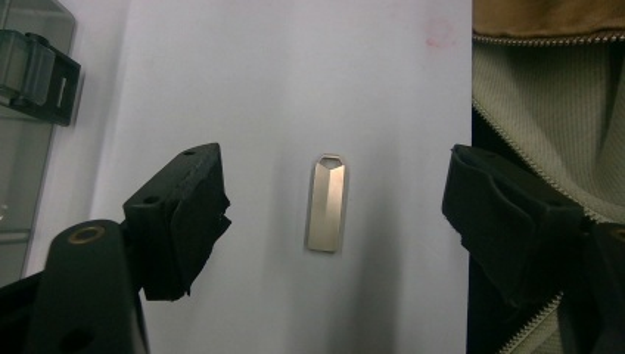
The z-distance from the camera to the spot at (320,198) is 130 mm.
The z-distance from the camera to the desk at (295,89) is 137 mm.
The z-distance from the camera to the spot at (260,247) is 128 mm.
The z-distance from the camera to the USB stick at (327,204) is 129 mm.
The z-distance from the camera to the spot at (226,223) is 128 mm.
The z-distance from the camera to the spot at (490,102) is 180 mm.
